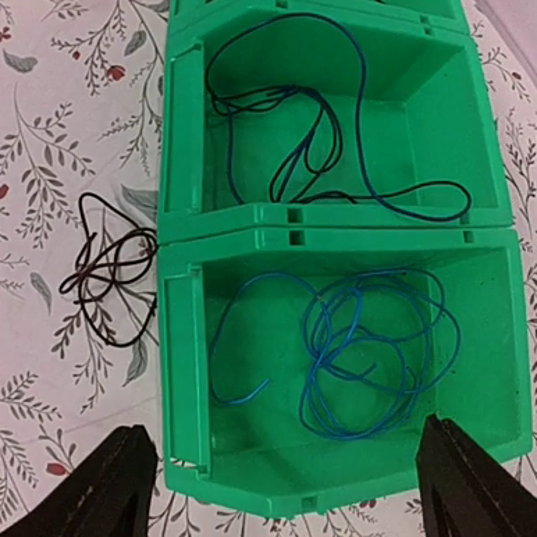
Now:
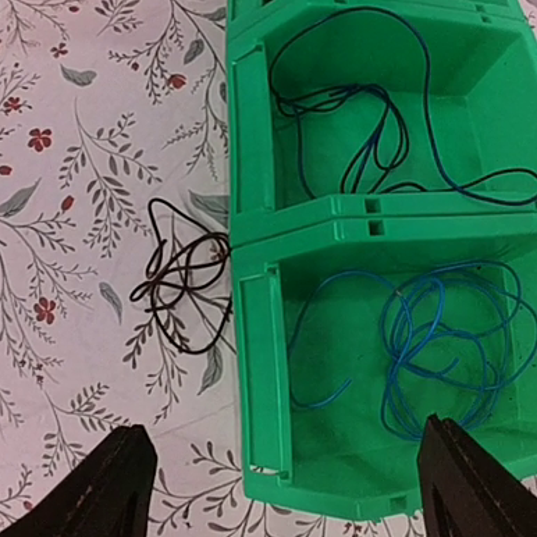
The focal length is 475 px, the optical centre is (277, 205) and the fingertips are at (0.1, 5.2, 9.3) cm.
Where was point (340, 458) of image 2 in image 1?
[258, 454]
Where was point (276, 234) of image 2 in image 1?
[200, 236]
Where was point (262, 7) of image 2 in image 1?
[205, 5]
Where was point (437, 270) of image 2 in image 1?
[361, 275]
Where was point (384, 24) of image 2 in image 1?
[324, 31]
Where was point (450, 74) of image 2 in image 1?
[389, 80]
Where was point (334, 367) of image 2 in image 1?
[255, 366]
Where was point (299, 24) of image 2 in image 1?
[239, 26]
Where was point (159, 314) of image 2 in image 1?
[87, 306]
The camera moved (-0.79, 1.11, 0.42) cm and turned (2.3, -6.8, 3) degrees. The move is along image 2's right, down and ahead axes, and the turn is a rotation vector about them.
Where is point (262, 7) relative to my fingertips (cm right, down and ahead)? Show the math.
In image 1: (205, 5)
Lens distortion: large, but it mostly cancels out here
With the camera's turn undone = (205, 5) rotated by (-2.3, 6.8, -3) degrees = (253, 32)
Shift in y = 32 − 7 = 25 px
Pixels from centre = 32 − 205 = -173 px
Depth = (focal length × move down − pixels from centre × move ahead) ÷ shift = (475 × 1.11 − (-173) × 0.42) ÷ 25 = (527.25 − (-72.66)) ÷ 25 = 599.91 ÷ 25 = 24.0 cm
Right of the camera ≈ -0.8 cm
Down from the camera ≈ -10.6 cm
Offset = (right, down, depth) − fingertips = (-0.8, -10.6, 24.0) − (0.1, 5.2, 9.3) = (-0.9, -15.8, 14.7) cm
Would the fingertips close on that exact spot? no
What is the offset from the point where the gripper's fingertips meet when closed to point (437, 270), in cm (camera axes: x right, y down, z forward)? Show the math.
In image 1: (361, 275)
Lens distortion: too large to triangulate
Depth ≈ 26.2 cm
Right of the camera ≈ 9.2 cm
Down from the camera ≈ 3.8 cm
Offset = (right, down, depth) − fingertips = (9.2, 3.8, 26.2) − (0.1, 5.2, 9.3) = (9.1, -1.4, 16.9) cm
Would the fingertips close on that exact spot? no
